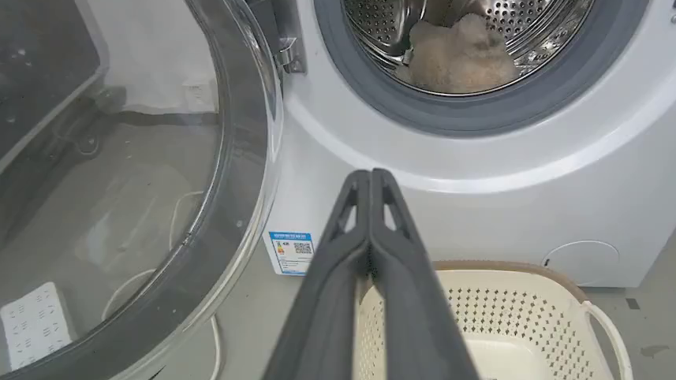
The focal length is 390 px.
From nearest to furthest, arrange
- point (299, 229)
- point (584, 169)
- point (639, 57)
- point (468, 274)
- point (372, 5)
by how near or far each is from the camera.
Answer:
1. point (639, 57)
2. point (584, 169)
3. point (468, 274)
4. point (299, 229)
5. point (372, 5)

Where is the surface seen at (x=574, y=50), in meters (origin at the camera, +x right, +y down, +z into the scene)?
(0.280, -0.164, 0.416)

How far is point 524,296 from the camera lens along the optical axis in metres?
0.538

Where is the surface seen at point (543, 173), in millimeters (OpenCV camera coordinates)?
(269, -20, 479)

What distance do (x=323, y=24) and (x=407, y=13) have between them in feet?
1.330

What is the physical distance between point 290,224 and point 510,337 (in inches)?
14.95

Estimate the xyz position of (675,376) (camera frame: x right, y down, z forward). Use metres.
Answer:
(0.489, 0.275, 0.518)

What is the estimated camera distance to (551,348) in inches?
21.11

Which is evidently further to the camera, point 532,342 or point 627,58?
point 532,342

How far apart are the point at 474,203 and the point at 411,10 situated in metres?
0.442

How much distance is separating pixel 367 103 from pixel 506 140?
18.4cm

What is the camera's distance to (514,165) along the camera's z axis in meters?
0.490

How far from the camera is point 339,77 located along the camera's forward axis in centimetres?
45.7

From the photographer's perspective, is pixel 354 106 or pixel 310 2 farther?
pixel 354 106

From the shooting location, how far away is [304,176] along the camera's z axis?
0.544 meters

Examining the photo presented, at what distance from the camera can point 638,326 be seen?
1.900 feet

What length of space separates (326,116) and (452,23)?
0.416 m

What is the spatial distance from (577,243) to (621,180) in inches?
4.97

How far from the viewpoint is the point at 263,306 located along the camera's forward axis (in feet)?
2.320

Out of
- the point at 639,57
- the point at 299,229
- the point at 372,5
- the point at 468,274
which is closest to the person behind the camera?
the point at 639,57

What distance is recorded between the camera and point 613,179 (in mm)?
458

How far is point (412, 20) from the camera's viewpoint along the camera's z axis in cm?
75.2
